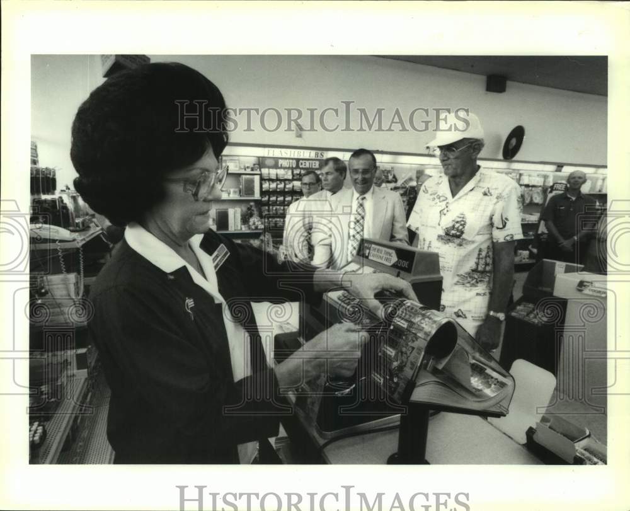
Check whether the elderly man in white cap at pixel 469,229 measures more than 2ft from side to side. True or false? false
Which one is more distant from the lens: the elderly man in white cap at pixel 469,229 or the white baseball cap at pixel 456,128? elderly man in white cap
